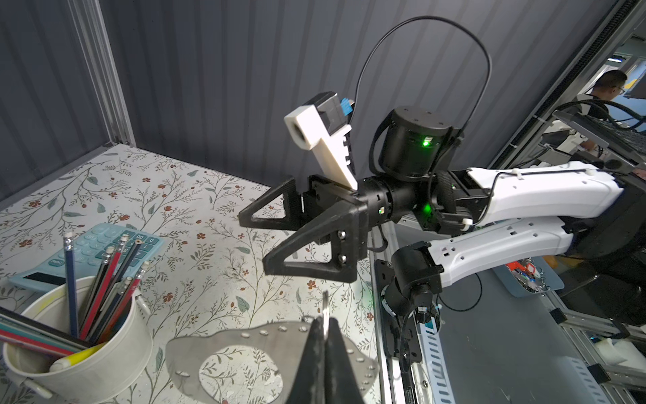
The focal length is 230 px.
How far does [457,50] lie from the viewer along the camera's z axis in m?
0.475

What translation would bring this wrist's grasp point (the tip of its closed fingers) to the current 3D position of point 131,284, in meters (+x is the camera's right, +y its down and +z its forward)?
(-0.214, 0.035, 0.160)

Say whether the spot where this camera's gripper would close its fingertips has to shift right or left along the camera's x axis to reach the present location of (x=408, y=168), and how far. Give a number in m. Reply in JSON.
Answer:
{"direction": "right", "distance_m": 0.093}

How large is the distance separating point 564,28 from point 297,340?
2.455 feet

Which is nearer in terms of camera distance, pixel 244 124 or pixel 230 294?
pixel 230 294

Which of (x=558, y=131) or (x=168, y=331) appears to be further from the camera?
(x=558, y=131)

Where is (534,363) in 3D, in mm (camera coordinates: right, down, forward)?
(446, 319, 477)

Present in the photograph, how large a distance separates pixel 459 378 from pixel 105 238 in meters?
0.677

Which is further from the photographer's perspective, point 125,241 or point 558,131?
point 558,131

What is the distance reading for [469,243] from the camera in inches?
15.11

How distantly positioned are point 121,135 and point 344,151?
0.729 metres

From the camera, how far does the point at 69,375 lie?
214 millimetres

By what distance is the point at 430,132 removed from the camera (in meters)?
0.221

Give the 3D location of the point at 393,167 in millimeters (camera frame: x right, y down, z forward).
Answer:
(78, -35, 252)

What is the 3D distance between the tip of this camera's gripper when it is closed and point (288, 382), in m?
0.322

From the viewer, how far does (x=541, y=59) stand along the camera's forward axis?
0.476 meters

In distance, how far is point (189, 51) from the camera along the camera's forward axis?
515 millimetres

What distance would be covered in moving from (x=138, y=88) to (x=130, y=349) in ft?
1.916

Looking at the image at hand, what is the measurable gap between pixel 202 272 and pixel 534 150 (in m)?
0.793

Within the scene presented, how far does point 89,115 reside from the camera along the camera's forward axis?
555mm

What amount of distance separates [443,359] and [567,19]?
25.78 inches

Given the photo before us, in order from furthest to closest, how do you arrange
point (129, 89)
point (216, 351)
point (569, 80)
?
1. point (129, 89)
2. point (569, 80)
3. point (216, 351)

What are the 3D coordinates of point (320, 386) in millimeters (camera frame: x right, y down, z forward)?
(-1, 48, 63)

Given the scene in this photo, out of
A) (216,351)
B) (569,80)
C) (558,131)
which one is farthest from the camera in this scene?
(558,131)

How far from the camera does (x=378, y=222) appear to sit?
261mm

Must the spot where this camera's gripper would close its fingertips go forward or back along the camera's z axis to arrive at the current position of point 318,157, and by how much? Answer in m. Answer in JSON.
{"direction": "forward", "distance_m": 0.129}

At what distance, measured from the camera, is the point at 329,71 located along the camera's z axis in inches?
20.26
